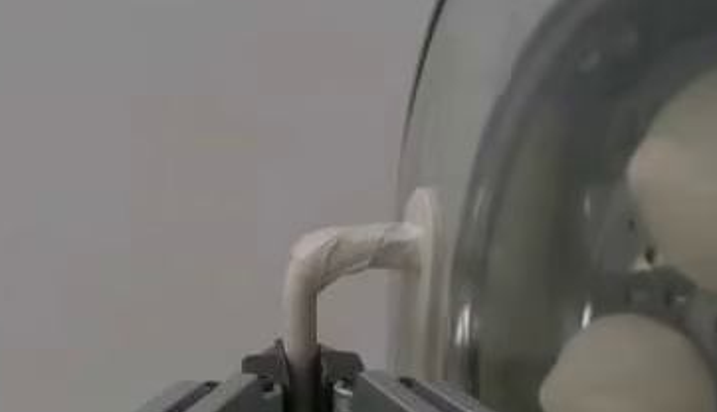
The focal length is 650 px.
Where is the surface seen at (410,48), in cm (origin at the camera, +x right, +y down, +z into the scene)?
(3.9, -12.5, 52.9)

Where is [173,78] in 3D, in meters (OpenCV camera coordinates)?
(-0.144, -0.099, 0.489)

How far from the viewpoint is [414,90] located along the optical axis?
20.73 inches

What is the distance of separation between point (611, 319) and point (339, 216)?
24.9 centimetres

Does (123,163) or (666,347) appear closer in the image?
(666,347)

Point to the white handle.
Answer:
(343, 262)

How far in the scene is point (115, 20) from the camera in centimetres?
48.0

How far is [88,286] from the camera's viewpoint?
465mm

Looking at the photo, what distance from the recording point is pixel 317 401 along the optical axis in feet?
0.710

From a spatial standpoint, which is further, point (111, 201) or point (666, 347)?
point (111, 201)

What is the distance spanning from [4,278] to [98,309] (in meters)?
0.073

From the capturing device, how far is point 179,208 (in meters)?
0.486

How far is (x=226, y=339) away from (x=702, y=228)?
0.352 m

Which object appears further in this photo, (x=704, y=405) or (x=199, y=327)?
(x=199, y=327)

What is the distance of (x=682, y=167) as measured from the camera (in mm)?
225

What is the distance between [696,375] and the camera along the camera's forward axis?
0.862ft

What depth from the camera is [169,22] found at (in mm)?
490
